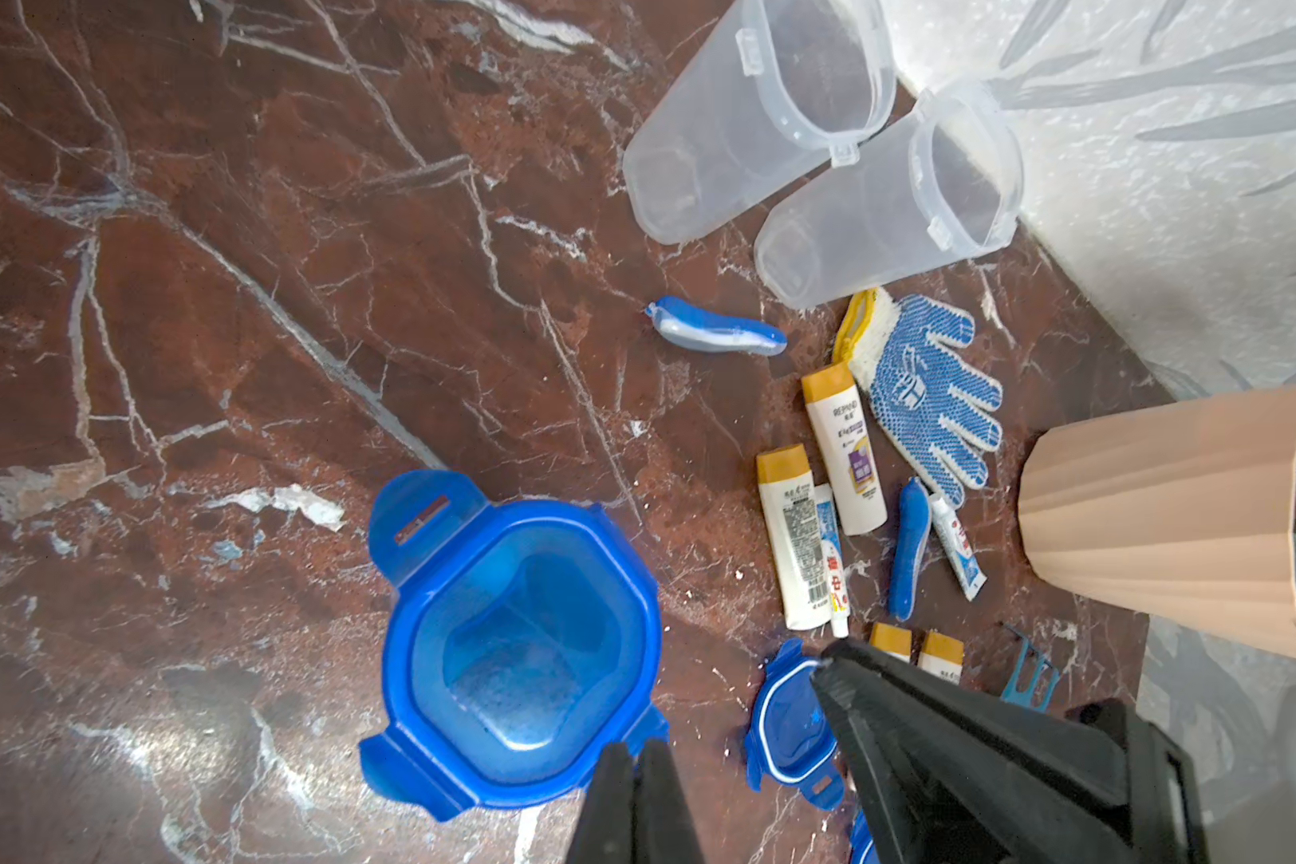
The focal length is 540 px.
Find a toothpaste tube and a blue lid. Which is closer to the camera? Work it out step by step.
Toothpaste tube: pixel (954, 538), depth ≈ 46.4 cm
Blue lid: pixel (497, 735), depth ≈ 16.0 cm
Comparison: 16.0 < 46.4
Answer: blue lid
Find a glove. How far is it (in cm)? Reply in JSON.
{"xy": [933, 396], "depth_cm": 46.5}
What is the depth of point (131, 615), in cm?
23.1
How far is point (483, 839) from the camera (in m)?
0.297
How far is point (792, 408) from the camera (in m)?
0.401
